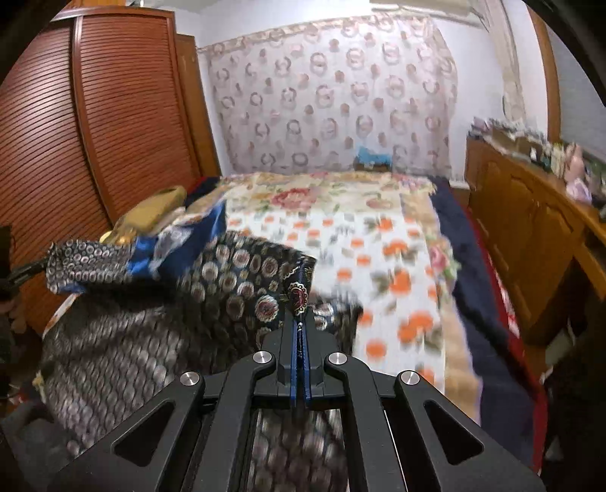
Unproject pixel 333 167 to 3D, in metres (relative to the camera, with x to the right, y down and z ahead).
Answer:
(0.332, -0.781, 2.056)

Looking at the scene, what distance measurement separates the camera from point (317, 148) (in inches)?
78.51

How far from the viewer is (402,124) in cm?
162.1

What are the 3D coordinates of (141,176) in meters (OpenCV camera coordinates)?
(-0.802, -0.385, 0.957)

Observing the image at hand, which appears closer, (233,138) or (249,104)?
(249,104)

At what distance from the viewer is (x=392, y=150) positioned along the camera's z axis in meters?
1.79

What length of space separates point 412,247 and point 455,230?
0.65 metres

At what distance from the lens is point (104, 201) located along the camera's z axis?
767 millimetres

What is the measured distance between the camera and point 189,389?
5.7 centimetres

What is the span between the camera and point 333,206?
3.524ft

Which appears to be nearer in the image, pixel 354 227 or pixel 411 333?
pixel 411 333

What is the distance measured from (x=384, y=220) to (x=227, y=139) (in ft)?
7.44

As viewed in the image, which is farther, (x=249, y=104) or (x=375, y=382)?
(x=249, y=104)

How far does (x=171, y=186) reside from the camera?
1.18 m

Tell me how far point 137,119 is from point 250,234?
1078 millimetres

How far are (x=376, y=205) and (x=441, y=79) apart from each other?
1.47m

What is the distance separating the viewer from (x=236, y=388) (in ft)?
0.20
